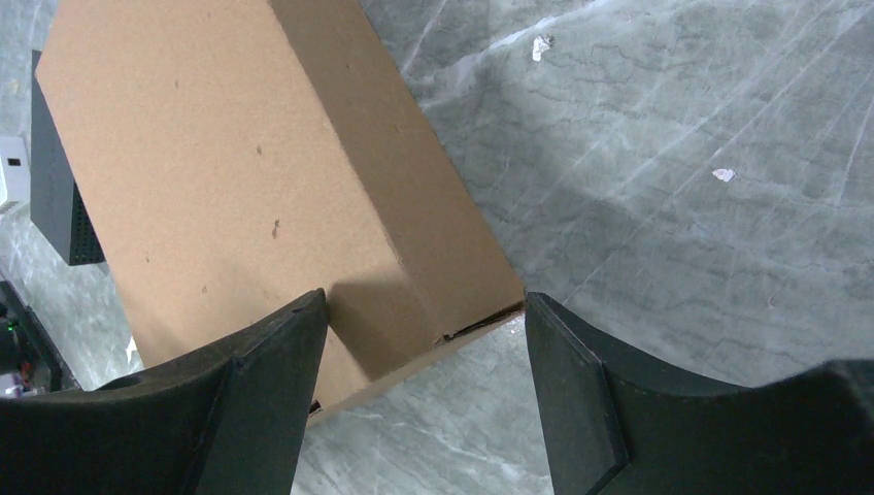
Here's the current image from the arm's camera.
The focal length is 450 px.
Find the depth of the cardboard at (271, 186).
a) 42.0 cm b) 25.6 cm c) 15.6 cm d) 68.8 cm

c

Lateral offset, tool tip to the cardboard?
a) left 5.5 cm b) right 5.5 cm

a

